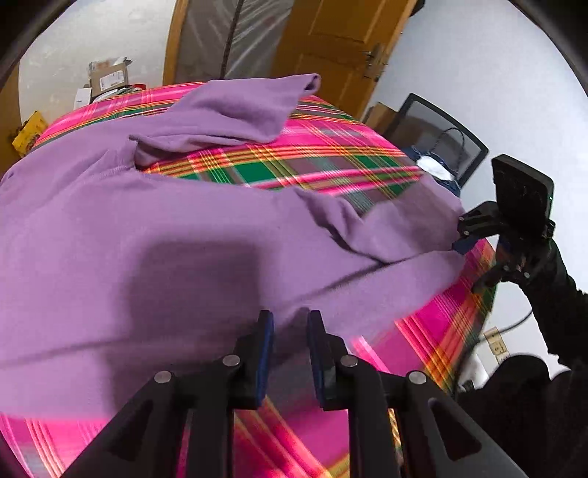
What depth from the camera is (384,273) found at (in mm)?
175

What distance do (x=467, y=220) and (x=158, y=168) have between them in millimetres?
361

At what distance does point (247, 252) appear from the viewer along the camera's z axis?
0.508 feet

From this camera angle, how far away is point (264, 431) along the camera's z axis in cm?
9.5

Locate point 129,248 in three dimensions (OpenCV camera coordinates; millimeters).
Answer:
(-113, -7, 127)

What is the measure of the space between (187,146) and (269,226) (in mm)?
131

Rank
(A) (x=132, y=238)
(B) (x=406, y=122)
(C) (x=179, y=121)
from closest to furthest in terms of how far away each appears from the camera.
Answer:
(A) (x=132, y=238) → (C) (x=179, y=121) → (B) (x=406, y=122)

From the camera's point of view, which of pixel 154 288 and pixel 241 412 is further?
pixel 154 288

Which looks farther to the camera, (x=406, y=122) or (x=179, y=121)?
(x=406, y=122)

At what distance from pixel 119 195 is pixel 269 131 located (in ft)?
0.645

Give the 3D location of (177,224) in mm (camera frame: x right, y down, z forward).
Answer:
(-84, -25, 150)

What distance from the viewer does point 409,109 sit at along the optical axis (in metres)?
0.738

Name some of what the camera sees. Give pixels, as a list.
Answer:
- dark mesh chair (441, 136)
- orange wooden door (331, 40)

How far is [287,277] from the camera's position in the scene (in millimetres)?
154

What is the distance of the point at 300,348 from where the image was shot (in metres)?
0.130

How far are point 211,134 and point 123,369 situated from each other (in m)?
0.237

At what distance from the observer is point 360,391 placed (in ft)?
0.205

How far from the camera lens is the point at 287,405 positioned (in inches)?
4.21
